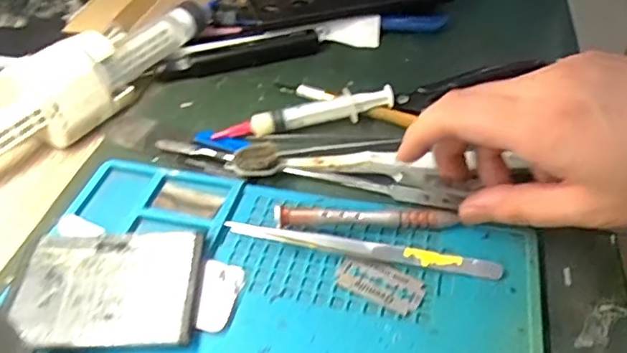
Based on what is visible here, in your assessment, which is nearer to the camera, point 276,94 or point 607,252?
point 607,252

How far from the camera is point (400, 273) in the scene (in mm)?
272

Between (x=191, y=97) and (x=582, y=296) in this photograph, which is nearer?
(x=582, y=296)

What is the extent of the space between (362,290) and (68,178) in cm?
19.3

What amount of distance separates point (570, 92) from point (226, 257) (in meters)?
0.178

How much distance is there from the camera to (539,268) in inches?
10.53

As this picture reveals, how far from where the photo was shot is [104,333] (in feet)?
0.802

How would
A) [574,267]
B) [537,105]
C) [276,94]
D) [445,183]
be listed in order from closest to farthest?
[537,105] → [574,267] → [445,183] → [276,94]

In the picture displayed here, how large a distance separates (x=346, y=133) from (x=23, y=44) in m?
0.264

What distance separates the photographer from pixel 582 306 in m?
0.255

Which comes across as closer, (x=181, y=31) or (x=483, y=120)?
(x=483, y=120)

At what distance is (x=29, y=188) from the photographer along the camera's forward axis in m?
0.333

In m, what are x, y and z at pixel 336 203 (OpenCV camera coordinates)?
(0.012, 0.015, 0.307)

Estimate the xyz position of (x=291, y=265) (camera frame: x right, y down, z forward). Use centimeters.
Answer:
(-1.1, 4.5, 27.9)

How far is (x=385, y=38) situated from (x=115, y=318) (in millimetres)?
296

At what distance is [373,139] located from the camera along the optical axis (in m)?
0.343

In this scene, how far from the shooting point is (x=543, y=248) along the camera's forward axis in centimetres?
27.7

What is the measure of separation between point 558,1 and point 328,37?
196 millimetres

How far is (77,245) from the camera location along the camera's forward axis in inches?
10.97

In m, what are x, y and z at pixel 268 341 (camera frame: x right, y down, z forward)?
(-0.020, 0.073, 0.248)

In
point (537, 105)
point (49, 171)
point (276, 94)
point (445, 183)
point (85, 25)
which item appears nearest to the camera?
point (537, 105)

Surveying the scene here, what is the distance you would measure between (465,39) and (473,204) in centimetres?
19.9

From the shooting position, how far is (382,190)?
31.3 cm
